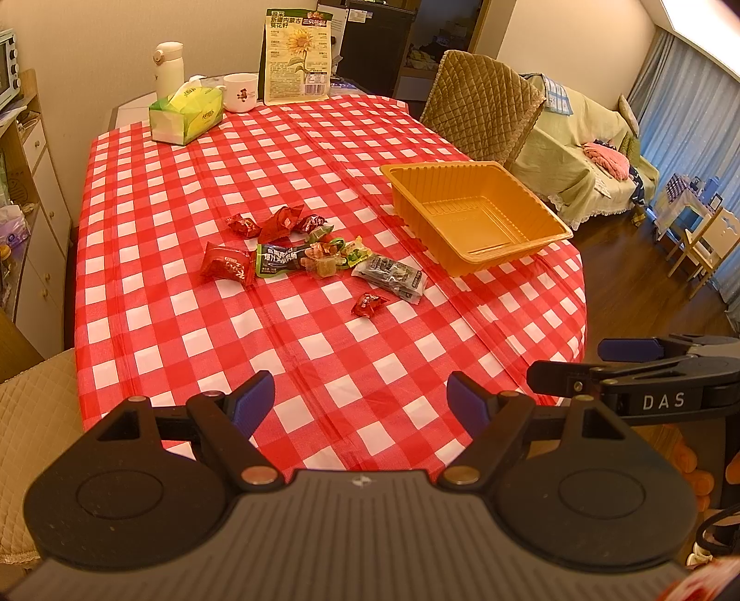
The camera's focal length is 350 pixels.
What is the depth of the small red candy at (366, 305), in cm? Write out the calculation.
Actual size ~ 3.2 cm
Edges: (357, 315), (378, 295)
Size in pixels = sqrt((378 - 357)**2 + (315 - 295)**2) = 29 px
Depth = focal length * actual size / size in pixels = 350 * 3.2 / 29 = 38.6 cm
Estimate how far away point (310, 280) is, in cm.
40.7
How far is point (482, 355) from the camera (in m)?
0.382
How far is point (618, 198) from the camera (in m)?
2.291
